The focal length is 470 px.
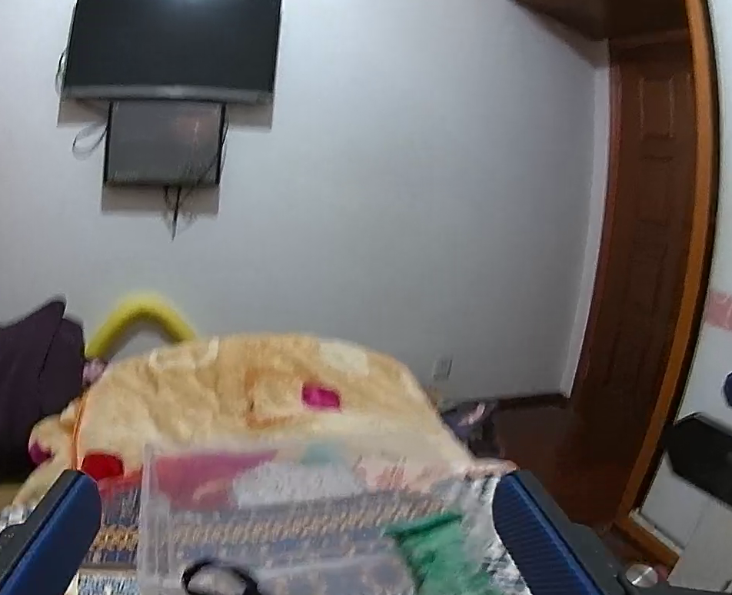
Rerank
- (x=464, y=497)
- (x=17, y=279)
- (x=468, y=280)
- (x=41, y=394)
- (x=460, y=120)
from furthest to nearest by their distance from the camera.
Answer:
(x=468, y=280), (x=460, y=120), (x=17, y=279), (x=41, y=394), (x=464, y=497)

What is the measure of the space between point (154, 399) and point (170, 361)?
0.331 feet

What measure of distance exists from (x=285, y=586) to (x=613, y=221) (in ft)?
8.018

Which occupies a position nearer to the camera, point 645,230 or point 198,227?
point 198,227

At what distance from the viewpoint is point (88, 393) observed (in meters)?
0.795

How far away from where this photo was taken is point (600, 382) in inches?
88.48

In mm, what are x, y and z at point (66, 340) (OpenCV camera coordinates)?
(-644, 84, 873)

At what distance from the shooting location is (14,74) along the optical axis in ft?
3.847

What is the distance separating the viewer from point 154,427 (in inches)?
29.78

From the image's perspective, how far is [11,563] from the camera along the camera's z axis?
57mm

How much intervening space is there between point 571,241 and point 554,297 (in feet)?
0.993

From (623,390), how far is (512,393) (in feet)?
1.960

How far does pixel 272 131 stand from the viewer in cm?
160.2

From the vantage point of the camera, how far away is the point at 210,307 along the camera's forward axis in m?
1.643

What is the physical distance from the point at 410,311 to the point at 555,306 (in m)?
0.890

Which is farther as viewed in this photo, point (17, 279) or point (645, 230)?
point (645, 230)

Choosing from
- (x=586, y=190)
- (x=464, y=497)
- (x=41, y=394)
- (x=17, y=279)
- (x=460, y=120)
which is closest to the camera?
(x=464, y=497)

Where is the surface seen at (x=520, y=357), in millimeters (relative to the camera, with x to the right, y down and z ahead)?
(798, 293, 2319)

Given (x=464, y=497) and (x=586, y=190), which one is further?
(x=586, y=190)

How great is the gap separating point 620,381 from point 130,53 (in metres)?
2.531

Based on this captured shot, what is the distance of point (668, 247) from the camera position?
1879 millimetres

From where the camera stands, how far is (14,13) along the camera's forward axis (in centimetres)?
110.8

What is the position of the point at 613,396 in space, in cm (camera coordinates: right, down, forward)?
(128.8, 47.0, 216.0)
